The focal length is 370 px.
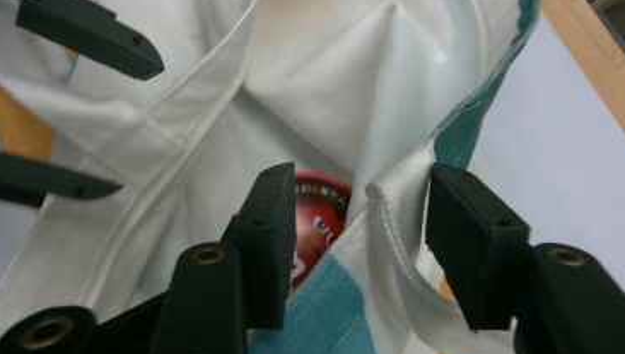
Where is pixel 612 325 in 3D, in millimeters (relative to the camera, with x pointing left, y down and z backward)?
(-42, 21, -50)

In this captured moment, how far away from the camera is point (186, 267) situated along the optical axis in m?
0.065

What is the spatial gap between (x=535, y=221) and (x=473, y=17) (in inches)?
6.24

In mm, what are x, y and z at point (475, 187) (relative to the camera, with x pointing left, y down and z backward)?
(-37, 2, -83)

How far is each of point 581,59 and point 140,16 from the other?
0.379 meters

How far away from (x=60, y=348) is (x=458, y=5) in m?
0.208

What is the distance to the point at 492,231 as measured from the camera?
67 millimetres

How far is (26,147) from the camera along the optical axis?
8.02 inches

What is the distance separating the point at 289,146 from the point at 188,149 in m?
0.088

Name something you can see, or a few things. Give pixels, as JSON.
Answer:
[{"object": "white strap", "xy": [397, 221]}]

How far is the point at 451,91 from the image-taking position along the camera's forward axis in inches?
7.09

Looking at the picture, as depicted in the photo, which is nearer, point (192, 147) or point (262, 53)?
point (192, 147)

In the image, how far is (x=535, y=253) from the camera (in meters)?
0.066

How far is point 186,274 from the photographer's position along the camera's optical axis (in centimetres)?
6.4

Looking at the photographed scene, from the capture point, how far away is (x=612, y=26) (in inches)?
47.82

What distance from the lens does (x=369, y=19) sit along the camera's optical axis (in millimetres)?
182

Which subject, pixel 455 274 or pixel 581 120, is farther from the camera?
pixel 581 120

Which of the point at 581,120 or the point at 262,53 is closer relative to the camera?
the point at 262,53
